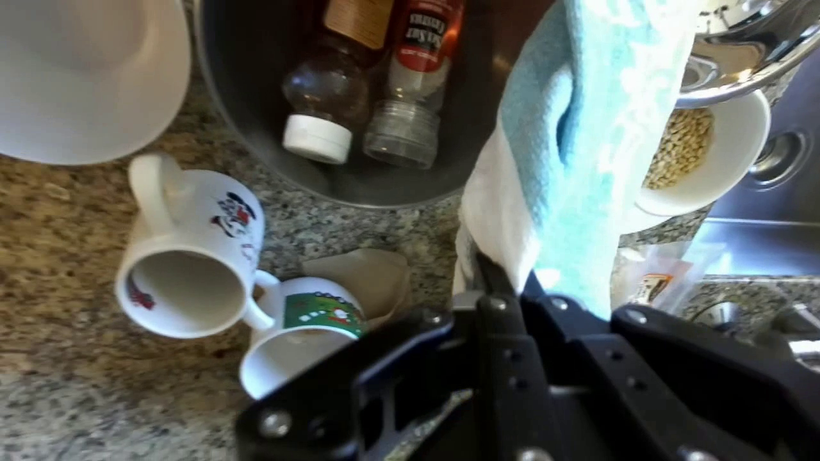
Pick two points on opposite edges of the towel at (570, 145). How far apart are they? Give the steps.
Physical size ≈ 5.5 cm
Endpoints: (496, 122), (647, 169)
Size in the image = √((647 - 496)² + (169 - 122)²) = 158 px
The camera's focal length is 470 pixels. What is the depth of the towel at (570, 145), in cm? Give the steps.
Depth = focal length · physical size / size in the image = 470 · 5.5 / 158 = 16.4 cm
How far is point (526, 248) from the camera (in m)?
0.145
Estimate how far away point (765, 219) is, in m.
0.804
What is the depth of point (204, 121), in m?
0.368
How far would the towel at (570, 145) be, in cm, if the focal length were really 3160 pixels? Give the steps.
Depth = focal length · physical size / size in the image = 3160 · 5.5 / 158 = 110.0 cm
